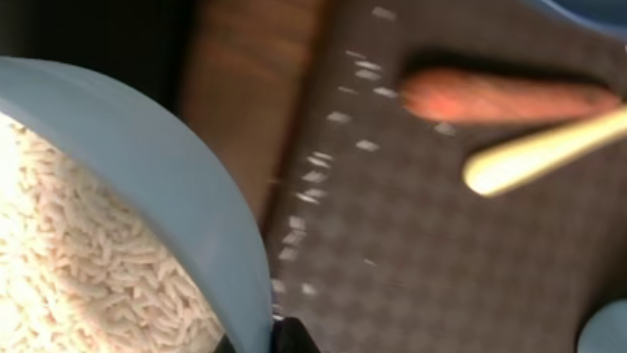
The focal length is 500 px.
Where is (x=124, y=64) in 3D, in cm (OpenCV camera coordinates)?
(-9.0, -5.3, 22.9)

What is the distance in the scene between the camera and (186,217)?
79 mm

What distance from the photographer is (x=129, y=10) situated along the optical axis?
226 millimetres

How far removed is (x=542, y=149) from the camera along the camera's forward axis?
28.5 cm

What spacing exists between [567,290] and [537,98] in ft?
0.408

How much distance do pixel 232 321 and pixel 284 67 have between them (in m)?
0.196

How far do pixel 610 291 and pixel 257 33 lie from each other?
0.854 feet

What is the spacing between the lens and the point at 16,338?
11.6 cm

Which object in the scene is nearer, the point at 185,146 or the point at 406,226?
the point at 185,146

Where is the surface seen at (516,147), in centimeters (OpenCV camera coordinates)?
(10.7, -1.6, 28.1)

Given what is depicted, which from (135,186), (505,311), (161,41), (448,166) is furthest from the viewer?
(505,311)

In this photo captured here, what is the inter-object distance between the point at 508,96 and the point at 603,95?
6.2cm

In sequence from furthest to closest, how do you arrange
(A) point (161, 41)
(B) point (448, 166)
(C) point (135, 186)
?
(B) point (448, 166) > (A) point (161, 41) > (C) point (135, 186)

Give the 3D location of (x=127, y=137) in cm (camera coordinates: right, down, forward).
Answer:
(-3.2, -0.7, 8.3)

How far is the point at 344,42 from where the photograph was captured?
254mm

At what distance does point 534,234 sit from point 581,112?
0.238ft

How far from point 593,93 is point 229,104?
19.0 centimetres

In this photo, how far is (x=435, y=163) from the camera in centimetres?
27.9

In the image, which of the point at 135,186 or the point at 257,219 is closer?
the point at 135,186

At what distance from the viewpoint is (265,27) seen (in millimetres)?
246

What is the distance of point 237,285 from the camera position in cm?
8.2

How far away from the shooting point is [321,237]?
0.885ft
